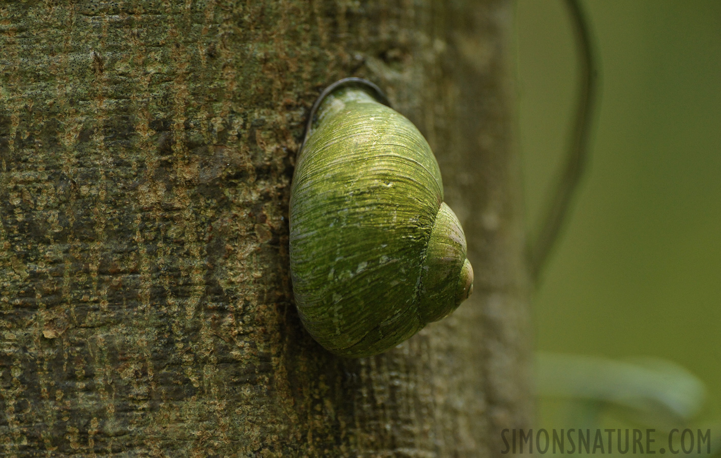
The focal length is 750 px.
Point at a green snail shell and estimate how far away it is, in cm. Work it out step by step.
Position in the image: (370, 228)
Opposite edges: (353, 79), (385, 349)
Span in pixels = √((385 − 353)² + (349 − 79)²) = 272 px
Physical span ≈ 4.8 cm
Depth = focal length × physical span / span in pixels = 750 × 4.8 / 272 = 13.2 cm
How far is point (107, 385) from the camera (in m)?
0.135
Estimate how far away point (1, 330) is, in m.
0.134
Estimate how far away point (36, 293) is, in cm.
13.5
